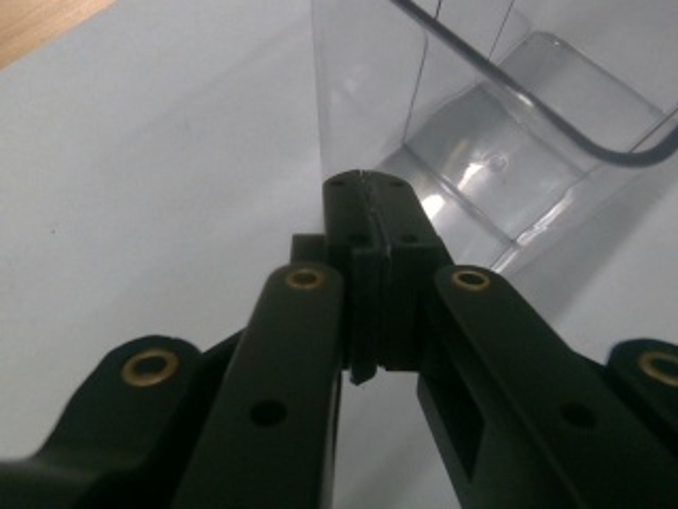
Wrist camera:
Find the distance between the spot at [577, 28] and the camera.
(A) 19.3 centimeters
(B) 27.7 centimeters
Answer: A
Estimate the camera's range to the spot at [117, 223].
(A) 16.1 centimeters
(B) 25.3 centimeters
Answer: A
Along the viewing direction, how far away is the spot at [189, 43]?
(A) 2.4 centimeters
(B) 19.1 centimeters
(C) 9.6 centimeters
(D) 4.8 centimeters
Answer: B
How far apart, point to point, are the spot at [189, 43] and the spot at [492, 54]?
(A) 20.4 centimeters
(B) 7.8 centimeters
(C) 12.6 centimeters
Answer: C
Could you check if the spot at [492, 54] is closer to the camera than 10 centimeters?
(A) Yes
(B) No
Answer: B
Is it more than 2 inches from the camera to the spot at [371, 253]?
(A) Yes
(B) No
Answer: A
